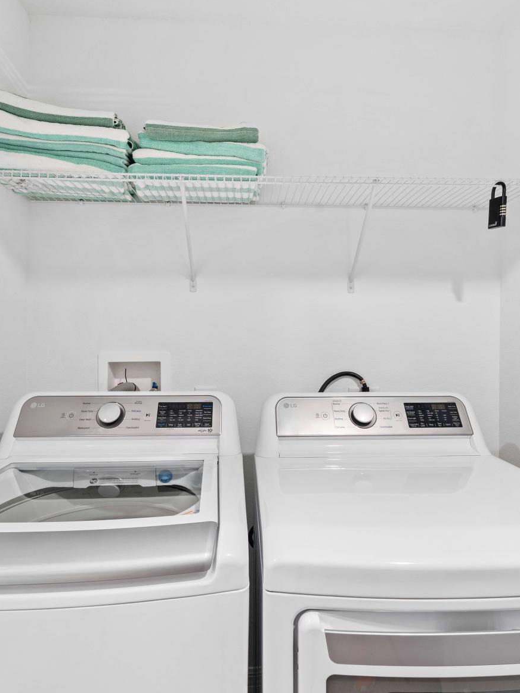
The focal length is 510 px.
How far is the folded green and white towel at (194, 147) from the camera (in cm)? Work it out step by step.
Edges: (137, 139), (266, 154)
True size ≈ 36.7 cm
Apparent size = √((266 - 137)² + (154 - 139)²) = 130 px
Depth = focal length × true size / apparent size = 510 × 36.7 / 130 = 144.0 cm
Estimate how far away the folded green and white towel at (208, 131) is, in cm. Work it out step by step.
Edges: (144, 130), (258, 136)
True size ≈ 32.4 cm
Apparent size = √((258 - 144)² + (136 - 130)²) = 114 px
Depth = focal length × true size / apparent size = 510 × 32.4 / 114 = 144.9 cm
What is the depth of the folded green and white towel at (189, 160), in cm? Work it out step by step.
Edges: (133, 160), (262, 166)
True size ≈ 36.8 cm
Apparent size = √((262 - 133)² + (166 - 160)²) = 129 px
Depth = focal length × true size / apparent size = 510 × 36.8 / 129 = 145.5 cm
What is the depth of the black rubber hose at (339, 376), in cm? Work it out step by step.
Edges: (318, 389), (370, 388)
True size ≈ 17.4 cm
Apparent size = √((370 - 318)² + (389 - 388)²) = 52 px
Depth = focal length × true size / apparent size = 510 × 17.4 / 52 = 170.7 cm
